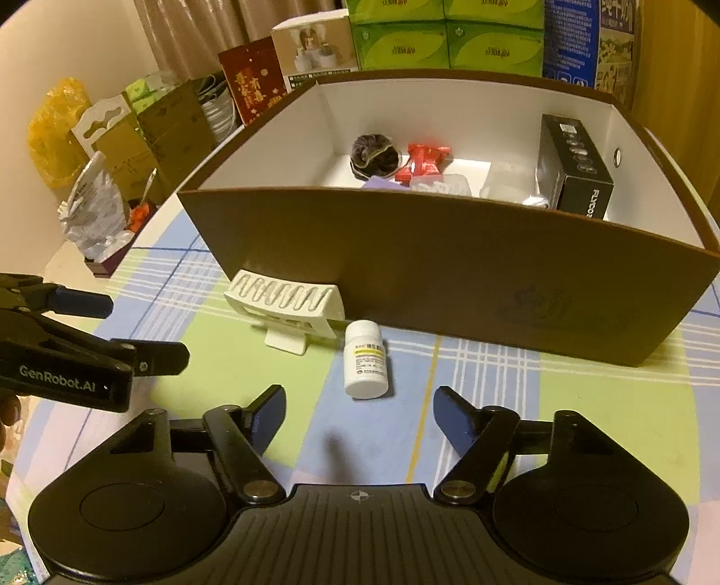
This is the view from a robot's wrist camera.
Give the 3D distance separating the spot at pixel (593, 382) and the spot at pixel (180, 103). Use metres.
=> 1.397 metres
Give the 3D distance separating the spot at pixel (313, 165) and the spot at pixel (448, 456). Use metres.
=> 0.331 metres
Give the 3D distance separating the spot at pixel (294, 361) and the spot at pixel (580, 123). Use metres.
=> 0.354 metres
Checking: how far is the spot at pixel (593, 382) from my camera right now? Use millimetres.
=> 189 millimetres
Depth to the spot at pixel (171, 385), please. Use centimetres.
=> 24.5 centimetres
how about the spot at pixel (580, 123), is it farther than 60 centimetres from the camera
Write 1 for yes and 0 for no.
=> 0
